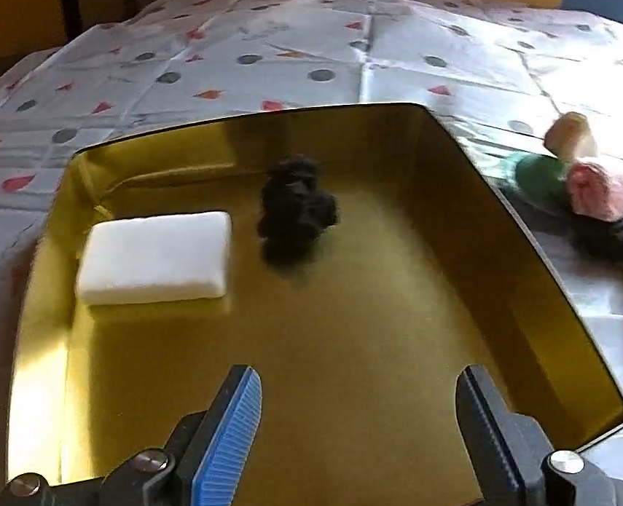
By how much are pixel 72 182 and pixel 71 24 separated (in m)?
1.073

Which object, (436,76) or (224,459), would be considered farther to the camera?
(436,76)

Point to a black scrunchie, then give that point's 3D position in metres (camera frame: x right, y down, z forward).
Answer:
[295,212], at (-0.010, -0.025, 0.277)

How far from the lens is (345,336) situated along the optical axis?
0.832 feet

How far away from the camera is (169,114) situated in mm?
420

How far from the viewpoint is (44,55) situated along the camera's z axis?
0.582 meters

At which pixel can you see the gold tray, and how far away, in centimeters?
[543, 289], 22.1 centimeters

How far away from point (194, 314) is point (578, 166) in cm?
29.5

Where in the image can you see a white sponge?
[157,258]

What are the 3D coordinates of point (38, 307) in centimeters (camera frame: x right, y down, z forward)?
(-15.3, 3.0, 21.6)

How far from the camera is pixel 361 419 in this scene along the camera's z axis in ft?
0.720

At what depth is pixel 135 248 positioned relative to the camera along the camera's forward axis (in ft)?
0.884

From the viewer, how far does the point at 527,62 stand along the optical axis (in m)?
0.579

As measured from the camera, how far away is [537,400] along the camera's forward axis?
0.218m

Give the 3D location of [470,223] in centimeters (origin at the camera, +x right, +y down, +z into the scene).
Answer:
(10.6, -2.0, 28.6)

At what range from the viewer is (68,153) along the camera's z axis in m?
0.384

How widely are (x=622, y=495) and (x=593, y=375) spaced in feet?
0.477

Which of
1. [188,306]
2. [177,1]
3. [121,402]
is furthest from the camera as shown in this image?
[177,1]

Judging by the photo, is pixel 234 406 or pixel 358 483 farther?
pixel 358 483

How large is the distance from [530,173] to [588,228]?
0.064 meters
